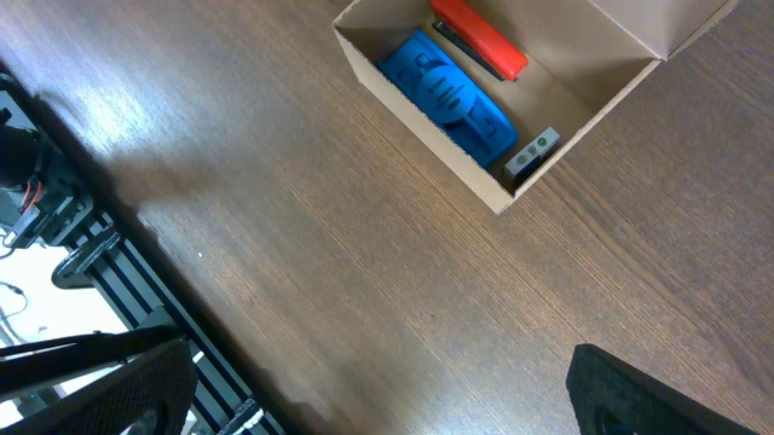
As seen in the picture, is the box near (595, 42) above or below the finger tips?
Above.
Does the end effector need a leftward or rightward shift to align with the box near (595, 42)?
Right.
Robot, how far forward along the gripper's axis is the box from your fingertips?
Around 25.0 cm.
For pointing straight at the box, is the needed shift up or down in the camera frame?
Up.
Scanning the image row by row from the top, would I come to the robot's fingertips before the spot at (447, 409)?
Yes.
